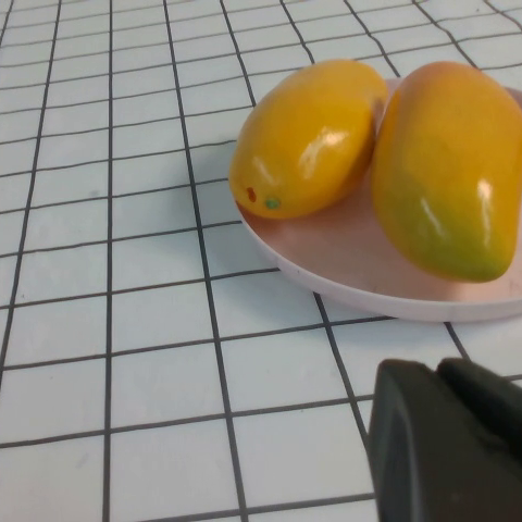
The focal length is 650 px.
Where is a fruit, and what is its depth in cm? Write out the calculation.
Position in the image: (303, 149)
Opposite edges: (245, 122), (371, 155)
Size in pixels = sqrt((371 - 245)**2 + (155 - 122)**2) = 130 px
Real size ~ 6.2 cm
Depth = focal length * real size / size in pixels = 650 * 6.2 / 130 = 31.0 cm
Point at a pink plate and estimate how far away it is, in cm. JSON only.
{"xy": [335, 250], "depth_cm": 31.7}
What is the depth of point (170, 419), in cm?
26.2
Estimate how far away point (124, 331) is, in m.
0.301
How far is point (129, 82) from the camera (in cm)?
48.5
